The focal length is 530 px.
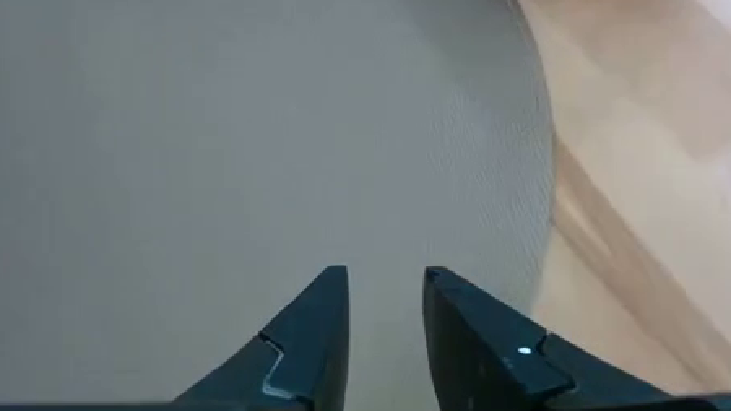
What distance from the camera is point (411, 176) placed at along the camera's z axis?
215 millimetres

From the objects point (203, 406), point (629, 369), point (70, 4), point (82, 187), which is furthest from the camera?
point (70, 4)

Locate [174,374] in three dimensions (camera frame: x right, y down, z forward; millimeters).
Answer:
(-80, 71, 217)

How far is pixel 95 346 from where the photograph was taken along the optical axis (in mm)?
231

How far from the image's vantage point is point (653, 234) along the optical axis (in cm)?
18.7

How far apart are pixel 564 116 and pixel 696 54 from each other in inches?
2.02

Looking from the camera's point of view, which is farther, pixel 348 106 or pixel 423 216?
pixel 348 106

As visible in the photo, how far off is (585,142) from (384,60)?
90mm

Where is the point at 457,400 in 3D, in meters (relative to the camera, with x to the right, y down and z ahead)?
(0.015, 0.032, 0.087)

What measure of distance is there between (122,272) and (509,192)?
17.3cm

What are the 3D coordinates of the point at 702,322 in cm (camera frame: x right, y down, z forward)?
(11.0, 3.8, 17.6)

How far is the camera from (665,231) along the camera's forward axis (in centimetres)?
18.6

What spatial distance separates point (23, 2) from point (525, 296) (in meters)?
0.329

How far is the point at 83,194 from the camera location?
25.7 centimetres

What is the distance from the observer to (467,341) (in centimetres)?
8.1

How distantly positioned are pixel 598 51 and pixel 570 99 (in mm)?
23

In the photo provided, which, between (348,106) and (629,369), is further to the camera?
(348,106)

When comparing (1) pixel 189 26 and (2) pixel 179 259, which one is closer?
(2) pixel 179 259

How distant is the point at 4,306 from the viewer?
9.87 inches

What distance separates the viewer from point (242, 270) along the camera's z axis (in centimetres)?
22.3

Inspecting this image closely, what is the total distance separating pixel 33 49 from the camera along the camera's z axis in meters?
0.296

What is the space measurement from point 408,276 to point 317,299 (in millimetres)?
120

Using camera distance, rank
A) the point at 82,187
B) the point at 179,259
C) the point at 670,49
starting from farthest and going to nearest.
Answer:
the point at 82,187 > the point at 179,259 > the point at 670,49
